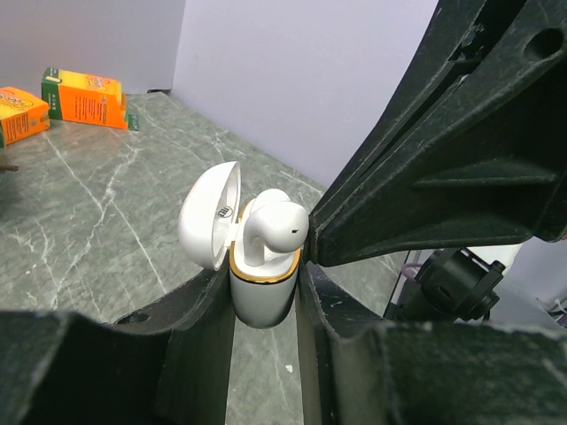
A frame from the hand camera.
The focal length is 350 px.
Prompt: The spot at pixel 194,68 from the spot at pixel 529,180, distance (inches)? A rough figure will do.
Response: 35

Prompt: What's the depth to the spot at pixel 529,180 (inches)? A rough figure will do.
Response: 4

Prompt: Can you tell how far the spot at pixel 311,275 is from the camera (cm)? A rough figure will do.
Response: 11

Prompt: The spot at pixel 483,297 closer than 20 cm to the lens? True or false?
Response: False

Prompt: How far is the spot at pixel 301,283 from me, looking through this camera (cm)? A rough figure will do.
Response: 11

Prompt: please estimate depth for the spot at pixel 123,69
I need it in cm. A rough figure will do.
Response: 78

